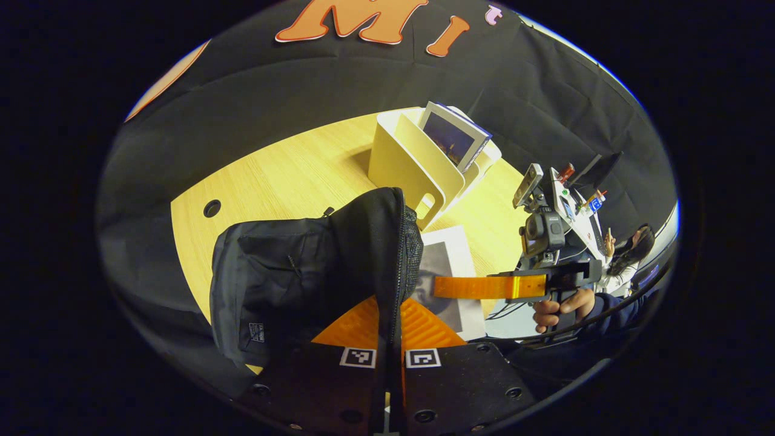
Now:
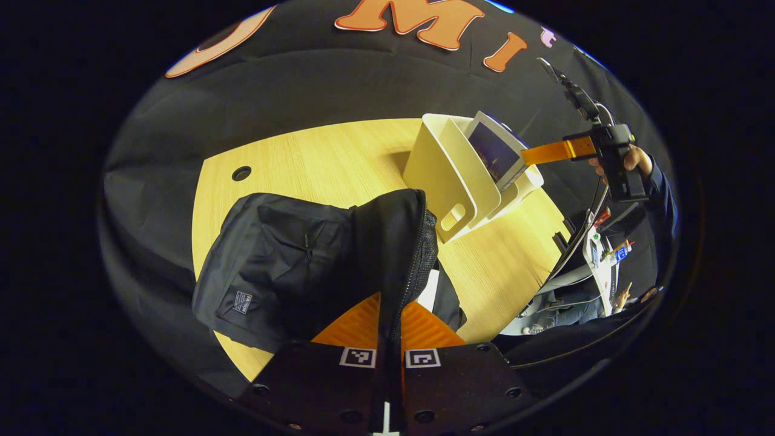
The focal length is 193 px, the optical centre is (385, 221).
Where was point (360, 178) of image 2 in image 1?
[328, 186]
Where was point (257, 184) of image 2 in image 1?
[231, 215]
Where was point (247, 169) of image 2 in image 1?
[216, 203]
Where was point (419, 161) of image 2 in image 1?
[381, 160]
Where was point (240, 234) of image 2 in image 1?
[231, 270]
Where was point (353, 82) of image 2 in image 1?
[300, 93]
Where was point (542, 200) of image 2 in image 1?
[504, 169]
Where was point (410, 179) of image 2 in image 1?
[375, 178]
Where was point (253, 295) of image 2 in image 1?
[263, 323]
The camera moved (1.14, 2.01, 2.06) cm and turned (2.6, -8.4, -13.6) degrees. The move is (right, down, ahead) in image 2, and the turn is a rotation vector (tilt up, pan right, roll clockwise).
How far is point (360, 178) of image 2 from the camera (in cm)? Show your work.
In image 1: (328, 186)
Lens distortion: too large to triangulate
Estimated depth: about 46.5 cm
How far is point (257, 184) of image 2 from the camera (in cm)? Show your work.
In image 1: (231, 215)
Lens distortion: too large to triangulate
Estimated depth: about 39.8 cm
